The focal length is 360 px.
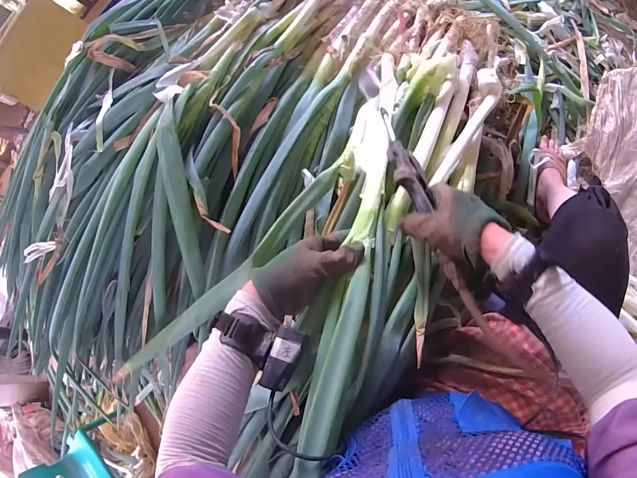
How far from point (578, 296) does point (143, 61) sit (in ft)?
2.534

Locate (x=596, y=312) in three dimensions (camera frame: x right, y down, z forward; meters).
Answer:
(0.286, 0.067, 0.280)

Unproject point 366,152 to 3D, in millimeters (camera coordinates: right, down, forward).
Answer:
(68, -129, 515)

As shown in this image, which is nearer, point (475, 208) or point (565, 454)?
point (565, 454)

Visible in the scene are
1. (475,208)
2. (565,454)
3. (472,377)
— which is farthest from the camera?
(472,377)

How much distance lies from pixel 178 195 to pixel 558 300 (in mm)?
487

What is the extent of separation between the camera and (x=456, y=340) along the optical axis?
488mm

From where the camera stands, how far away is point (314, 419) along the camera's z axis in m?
0.319

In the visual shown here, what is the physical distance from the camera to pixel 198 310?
0.462 meters

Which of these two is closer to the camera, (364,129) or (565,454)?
(565,454)

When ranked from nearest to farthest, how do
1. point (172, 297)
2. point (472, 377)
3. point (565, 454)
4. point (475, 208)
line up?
1. point (565, 454)
2. point (475, 208)
3. point (472, 377)
4. point (172, 297)

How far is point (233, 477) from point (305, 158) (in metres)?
0.455

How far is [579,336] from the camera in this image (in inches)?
11.15

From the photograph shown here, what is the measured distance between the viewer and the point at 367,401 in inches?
15.15

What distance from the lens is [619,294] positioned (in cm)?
35.7

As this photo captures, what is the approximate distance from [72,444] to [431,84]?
1520 millimetres

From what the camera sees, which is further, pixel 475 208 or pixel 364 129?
pixel 364 129

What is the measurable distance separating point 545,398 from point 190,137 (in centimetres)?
64.7

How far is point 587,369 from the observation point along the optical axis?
27.5cm

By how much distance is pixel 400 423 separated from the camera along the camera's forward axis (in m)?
0.333

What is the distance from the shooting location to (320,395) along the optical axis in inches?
13.07

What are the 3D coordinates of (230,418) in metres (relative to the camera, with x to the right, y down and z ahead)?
(-0.095, 0.181, 0.327)

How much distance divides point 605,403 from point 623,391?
0.023m
